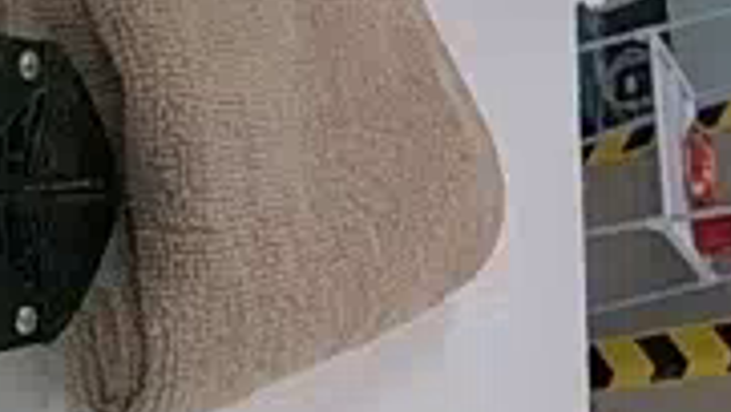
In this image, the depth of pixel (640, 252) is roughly 86 in.
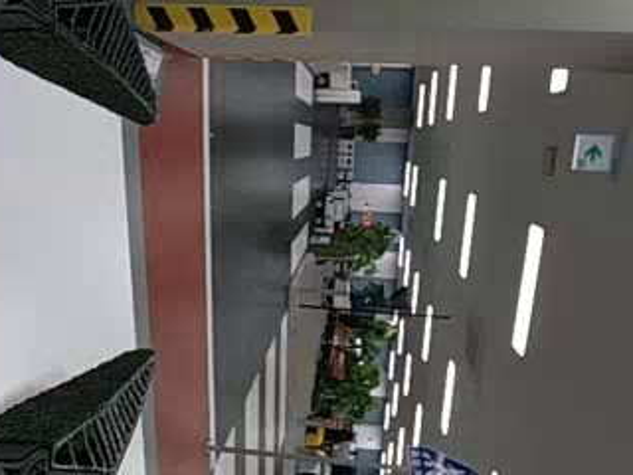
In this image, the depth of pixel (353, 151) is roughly 549 in.
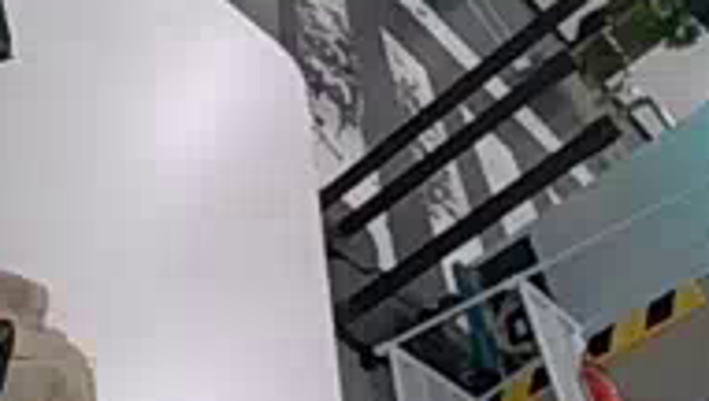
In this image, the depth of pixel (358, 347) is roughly 87 in.
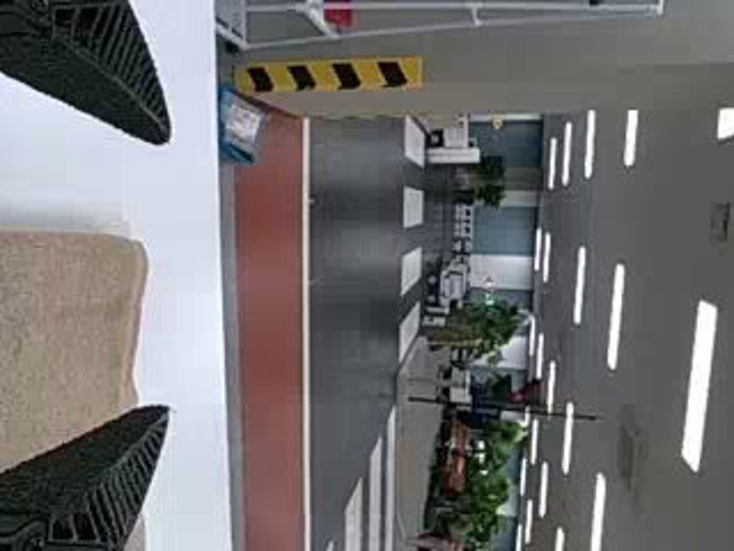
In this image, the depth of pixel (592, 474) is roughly 265 in.
